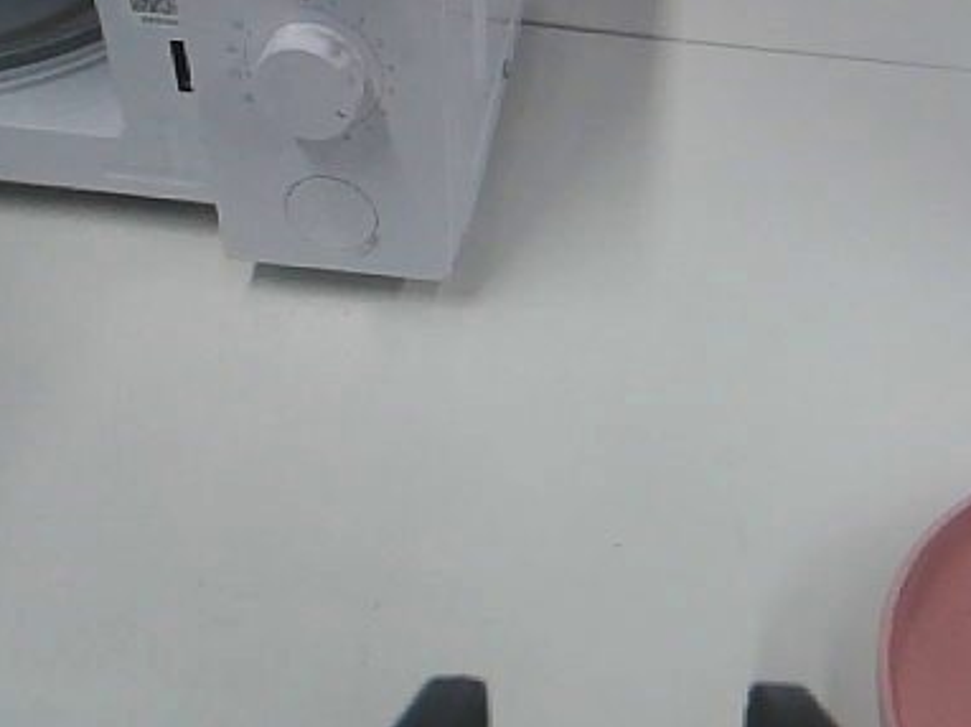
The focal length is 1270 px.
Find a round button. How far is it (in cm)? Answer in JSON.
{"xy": [329, 207], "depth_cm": 44.2}
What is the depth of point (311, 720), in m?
0.37
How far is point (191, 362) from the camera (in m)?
0.46
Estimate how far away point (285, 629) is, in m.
0.39
